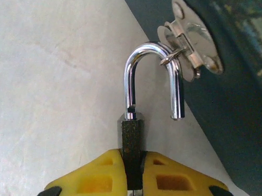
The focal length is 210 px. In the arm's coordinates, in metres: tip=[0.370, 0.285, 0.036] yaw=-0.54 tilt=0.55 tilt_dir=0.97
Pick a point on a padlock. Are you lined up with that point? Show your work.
Padlock: pixel (132, 139)
Going straight down, the gripper lands at: (133, 154)
Gap right in the picture ≈ -0.002 m
Gap up in the picture ≈ 0.013 m
Picture right, in the arm's axes = (cos(yaw), sin(yaw)) = (cos(-0.54), sin(-0.54)) = (0.858, -0.514)
Picture up, in the arm's axes = (-sin(yaw), cos(yaw)) = (0.514, 0.858)
Move = gap right * picture right + gap up * picture up = -0.002 * (0.858, -0.514) + 0.013 * (0.514, 0.858) = (0.005, 0.012) m
Target = tip + move = (0.370, 0.285) + (0.005, 0.012) = (0.375, 0.297) m
Distance to move = sqrt(0.005^2 + 0.012^2) = 0.013 m
Lined up (within 0.02 m)? 0.013 < 0.02, so yes
